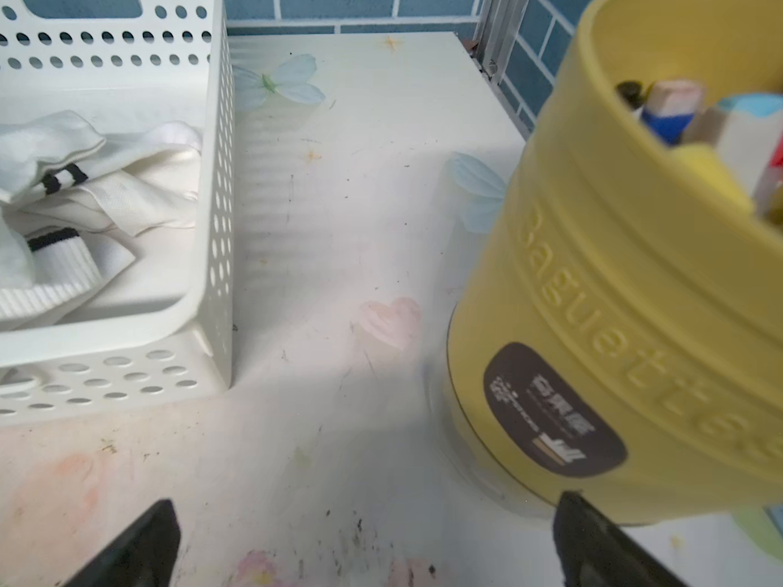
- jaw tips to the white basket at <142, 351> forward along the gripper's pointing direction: 4 centimeters
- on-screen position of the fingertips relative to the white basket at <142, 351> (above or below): below
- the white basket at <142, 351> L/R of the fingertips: left
